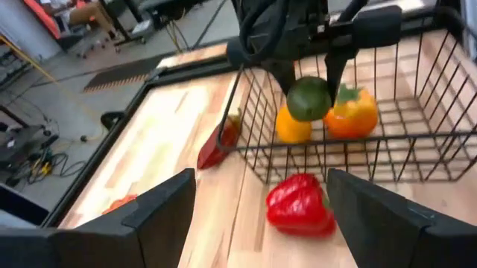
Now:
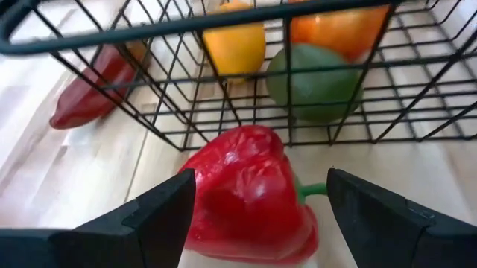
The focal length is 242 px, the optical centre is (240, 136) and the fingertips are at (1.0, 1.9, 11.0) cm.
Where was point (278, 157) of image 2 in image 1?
[316, 187]
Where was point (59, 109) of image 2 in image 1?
[200, 160]
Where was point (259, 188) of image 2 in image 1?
[307, 200]
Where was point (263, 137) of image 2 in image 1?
[309, 178]
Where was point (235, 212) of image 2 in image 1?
[295, 211]
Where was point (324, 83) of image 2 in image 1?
[345, 150]
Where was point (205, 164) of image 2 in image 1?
[280, 191]
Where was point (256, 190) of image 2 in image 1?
[305, 200]
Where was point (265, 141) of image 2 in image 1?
[310, 180]
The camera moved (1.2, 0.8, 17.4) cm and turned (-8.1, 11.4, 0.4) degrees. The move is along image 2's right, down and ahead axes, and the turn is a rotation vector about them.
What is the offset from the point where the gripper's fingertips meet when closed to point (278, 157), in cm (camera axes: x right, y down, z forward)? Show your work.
Same point in image 1: (316, 187)
Lens distortion: small
With the camera's turn undone = (316, 187) rotated by (8.1, -11.4, -0.4) degrees = (265, 150)
Shift in x = 265 - 278 = -13 px
Pixels from centre = 265 - 240 = 25 px
Depth = (focal length * move right - pixels from centre * move ahead) / shift = (242 * 1.2 - 25 * 17.4) / (-13) = (290.4 - 435) / (-13) = -144.6 / (-13) = 11.1 cm
Right of the camera = (x - centre x) * depth / focal length = (278 - 240) * 11.1 / 242 = 1.7 cm
Down from the camera = (y - centre y) * depth / focal length = (157 - 136) * 11.1 / 242 = 1.0 cm
Offset = (right, down, depth) - fingertips = (1.7, 1.0, 11.1) - (1.0, 1.9, 11.0) = (0.7, -0.9, 0.1) cm
Between the fingers? maybe
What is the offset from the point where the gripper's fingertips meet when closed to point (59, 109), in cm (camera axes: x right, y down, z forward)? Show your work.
Same point in image 1: (200, 160)
Lens distortion: small
With the camera's turn undone = (200, 160) rotated by (8.1, -11.4, -0.4) degrees = (148, 126)
Shift in x = 148 - 59 = 89 px
Pixels from centre = 148 - 240 = -92 px
Depth = (focal length * move right - pixels from centre * move ahead) / shift = (242 * 1.2 - (-92) * 17.4) / 89 = (290.4 - (-1600.8)) / 89 = 1891.2 / 89 = 21.2 cm
Right of the camera ~ -16.0 cm
Down from the camera ~ -2.3 cm
Offset = (right, down, depth) - fingertips = (-16.0, -2.3, 21.2) - (1.0, 1.9, 11.0) = (-17.0, -4.2, 10.2) cm
Between the fingers? no
